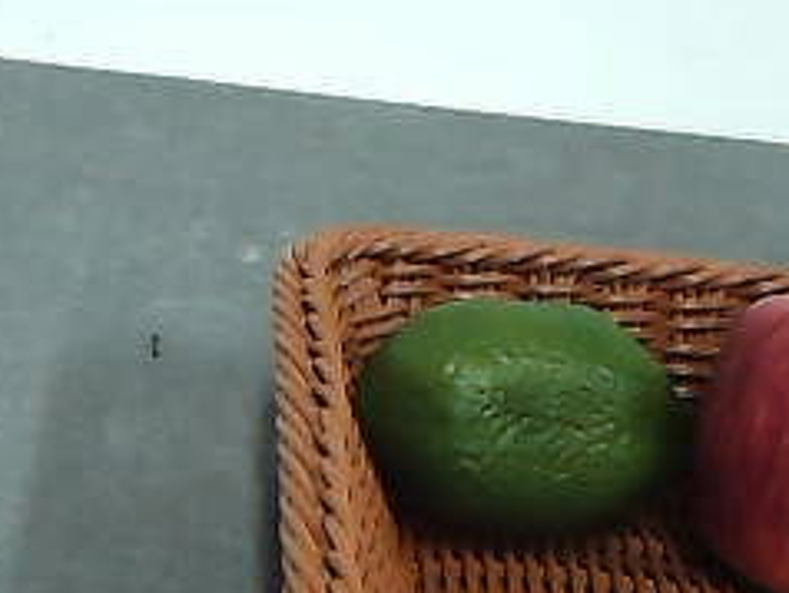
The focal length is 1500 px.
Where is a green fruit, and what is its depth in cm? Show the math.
Position in the image: (515, 419)
Opposite edges: (517, 303), (517, 535)
Apparent span = 535 - 303 = 232 px
Physical span ≈ 5.6 cm
Distance = focal length * physical span / apparent span = 1500 * 5.6 / 232 = 36.2 cm
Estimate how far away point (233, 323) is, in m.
0.50
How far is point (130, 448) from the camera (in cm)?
41.7
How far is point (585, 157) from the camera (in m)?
0.69
